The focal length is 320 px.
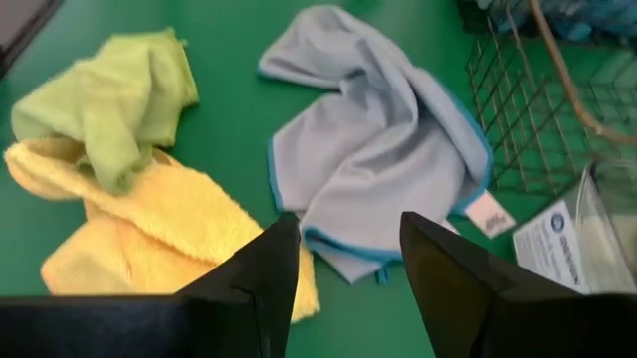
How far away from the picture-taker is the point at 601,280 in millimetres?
177

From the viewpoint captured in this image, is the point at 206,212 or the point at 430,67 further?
the point at 430,67

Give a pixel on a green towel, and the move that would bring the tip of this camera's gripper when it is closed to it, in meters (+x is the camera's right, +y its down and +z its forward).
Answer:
(109,94), offset (-0.155, -0.077, 0.112)

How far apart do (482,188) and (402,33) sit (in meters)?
0.24

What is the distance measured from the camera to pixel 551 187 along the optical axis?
0.31 m

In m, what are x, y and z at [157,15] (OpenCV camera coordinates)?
(-0.193, -0.197, 0.383)

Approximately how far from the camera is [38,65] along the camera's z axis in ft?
1.06

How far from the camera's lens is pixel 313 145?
295 mm

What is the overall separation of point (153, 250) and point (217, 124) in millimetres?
139

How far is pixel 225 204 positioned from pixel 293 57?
166 mm

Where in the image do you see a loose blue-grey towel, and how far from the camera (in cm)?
(378, 149), 27.8 cm

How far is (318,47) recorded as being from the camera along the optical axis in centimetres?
31.2

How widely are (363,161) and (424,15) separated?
27.3 centimetres

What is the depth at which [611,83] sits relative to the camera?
39.1cm

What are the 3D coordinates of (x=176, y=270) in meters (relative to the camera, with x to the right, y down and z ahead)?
(-0.095, 0.061, 0.213)

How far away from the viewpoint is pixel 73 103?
21.5 cm

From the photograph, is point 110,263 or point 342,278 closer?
point 110,263

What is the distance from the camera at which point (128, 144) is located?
7.91 inches

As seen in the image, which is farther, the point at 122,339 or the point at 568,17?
the point at 568,17
